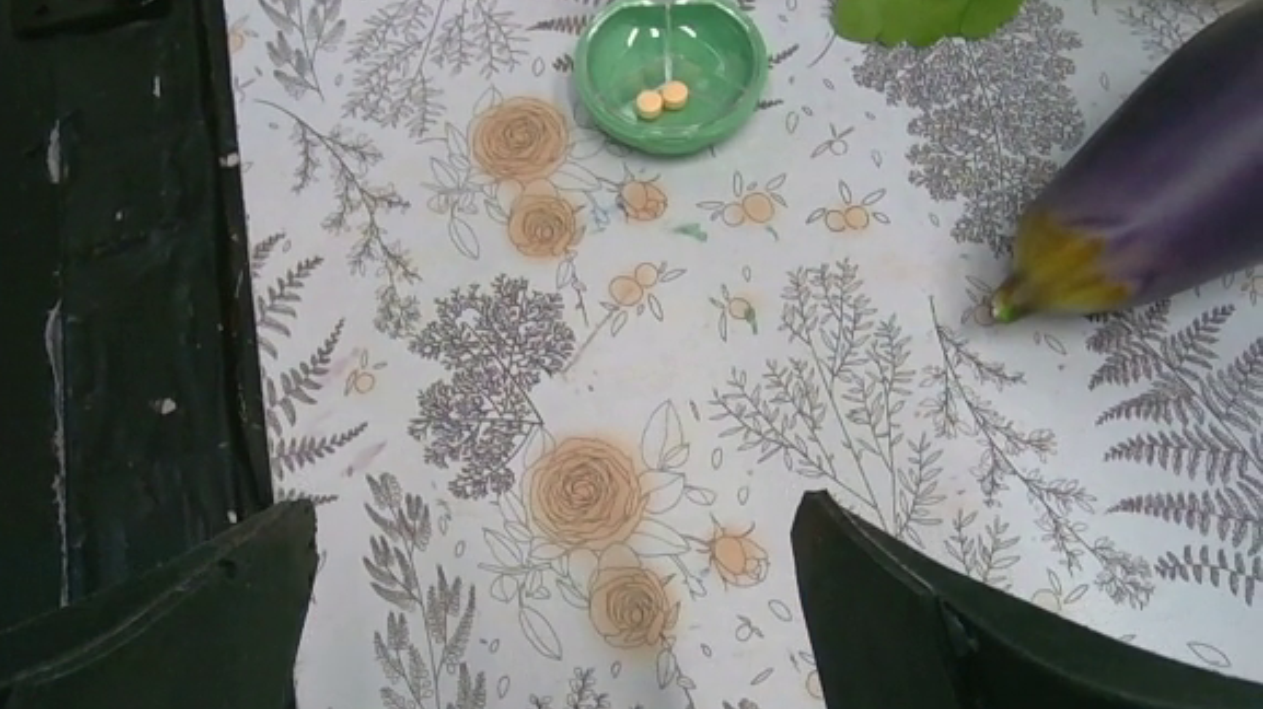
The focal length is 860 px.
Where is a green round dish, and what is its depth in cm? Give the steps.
Location: (710, 44)
Opposite edges: (574, 73), (767, 73)
Apparent size = 767 − 574 = 193 px
Actual size ≈ 7.3 cm
Depth = focal length × actual size ÷ apparent size = 860 × 7.3 ÷ 193 = 32.5 cm
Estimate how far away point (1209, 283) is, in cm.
30.3
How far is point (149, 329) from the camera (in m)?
0.33
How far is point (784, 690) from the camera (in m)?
0.27
